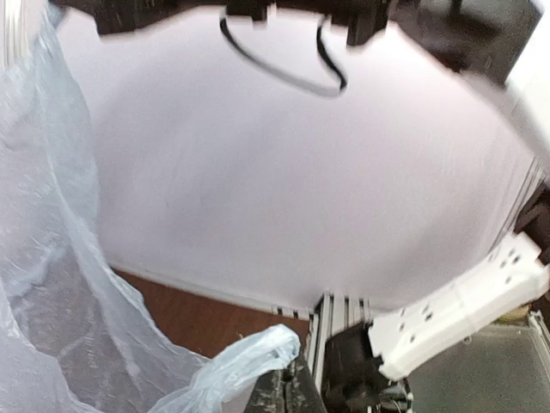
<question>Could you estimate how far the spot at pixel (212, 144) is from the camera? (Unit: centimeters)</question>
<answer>43.1 cm</answer>
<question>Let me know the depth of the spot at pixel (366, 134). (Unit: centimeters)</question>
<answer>38.6 cm</answer>
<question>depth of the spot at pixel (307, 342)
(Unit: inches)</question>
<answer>17.5 in</answer>
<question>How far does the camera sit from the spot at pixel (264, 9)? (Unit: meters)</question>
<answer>0.116 m</answer>
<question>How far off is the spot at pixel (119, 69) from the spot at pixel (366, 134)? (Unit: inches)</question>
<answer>16.1 in</answer>
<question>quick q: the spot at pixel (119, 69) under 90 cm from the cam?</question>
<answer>yes</answer>
